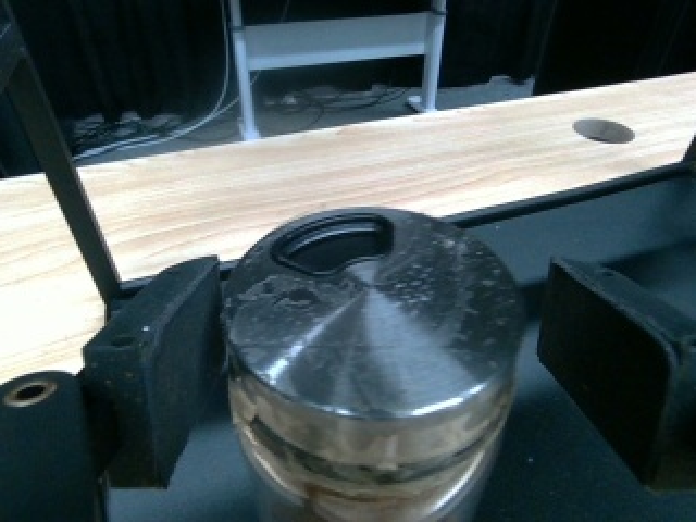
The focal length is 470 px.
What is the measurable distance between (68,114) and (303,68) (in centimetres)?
92.9

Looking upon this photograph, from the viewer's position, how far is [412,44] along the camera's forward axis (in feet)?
5.861

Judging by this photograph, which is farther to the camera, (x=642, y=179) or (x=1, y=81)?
(x=642, y=179)

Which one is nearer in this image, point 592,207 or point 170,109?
point 592,207

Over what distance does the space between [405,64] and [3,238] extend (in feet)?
6.583

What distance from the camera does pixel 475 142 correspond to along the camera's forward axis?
0.349 metres

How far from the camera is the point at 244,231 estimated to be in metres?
0.251

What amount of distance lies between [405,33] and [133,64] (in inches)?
39.92

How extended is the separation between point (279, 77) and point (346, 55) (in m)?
0.385

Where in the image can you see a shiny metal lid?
[373, 316]

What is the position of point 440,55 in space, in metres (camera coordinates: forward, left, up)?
(1.829, -0.356, 0.795)

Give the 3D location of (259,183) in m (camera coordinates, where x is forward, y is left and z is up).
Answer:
(0.290, 0.055, 0.048)

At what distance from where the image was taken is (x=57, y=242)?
23.2 cm

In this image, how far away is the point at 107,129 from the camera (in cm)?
179.4

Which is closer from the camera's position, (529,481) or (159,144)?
(529,481)

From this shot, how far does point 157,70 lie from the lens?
5.708 ft

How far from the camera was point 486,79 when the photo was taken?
2.198 m

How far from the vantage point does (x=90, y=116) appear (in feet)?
5.744
